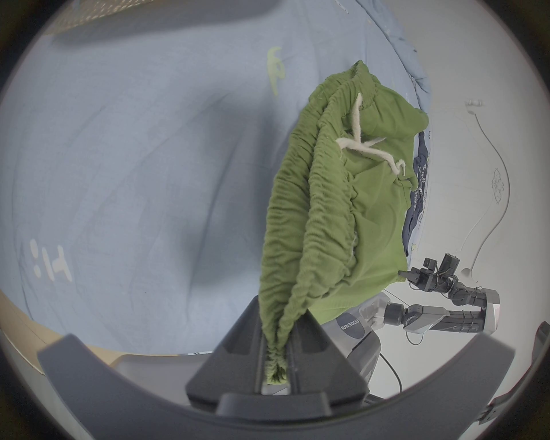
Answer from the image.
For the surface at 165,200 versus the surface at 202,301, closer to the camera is the surface at 165,200.
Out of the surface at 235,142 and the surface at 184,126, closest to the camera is the surface at 184,126.
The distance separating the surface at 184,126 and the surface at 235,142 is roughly 3.7 cm.
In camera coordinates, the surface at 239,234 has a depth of 11.4 cm.
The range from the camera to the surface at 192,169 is 8.6 cm.
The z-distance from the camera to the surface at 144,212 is 7.4 cm.
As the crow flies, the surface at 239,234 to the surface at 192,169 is 5.8 cm.
